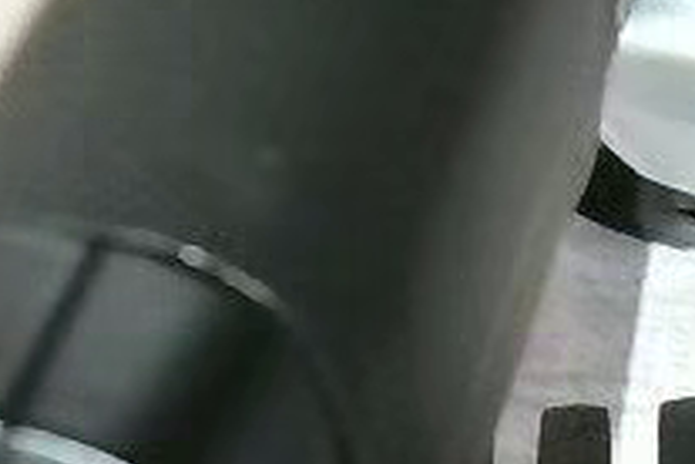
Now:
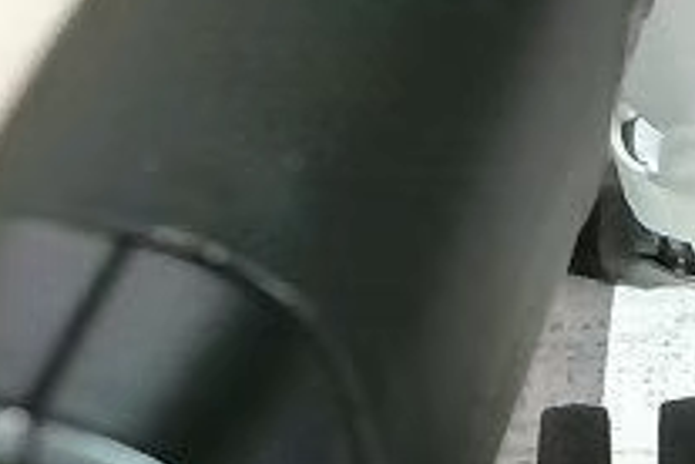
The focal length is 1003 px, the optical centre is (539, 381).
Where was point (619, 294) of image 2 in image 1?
[655, 252]
